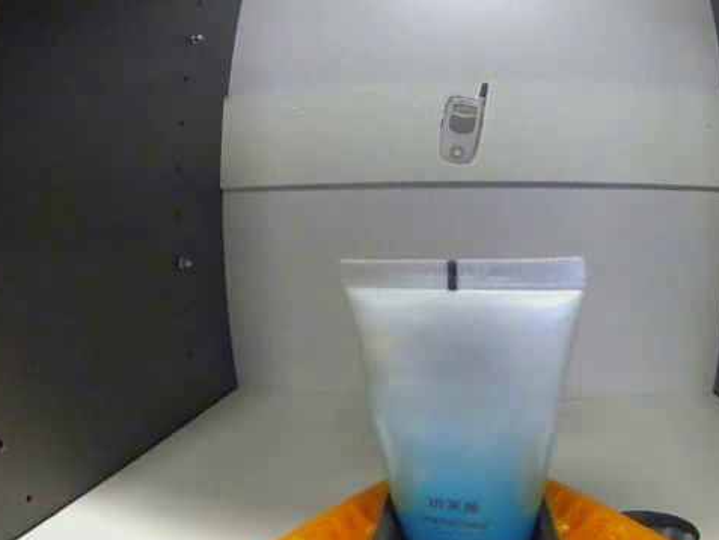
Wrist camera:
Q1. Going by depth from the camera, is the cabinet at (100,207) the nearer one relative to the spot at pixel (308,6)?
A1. yes

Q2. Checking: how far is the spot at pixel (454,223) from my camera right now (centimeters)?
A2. 29.9

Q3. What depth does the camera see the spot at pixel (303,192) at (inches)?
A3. 12.6

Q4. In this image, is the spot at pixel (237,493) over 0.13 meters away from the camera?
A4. yes

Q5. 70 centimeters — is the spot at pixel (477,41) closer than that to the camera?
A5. yes

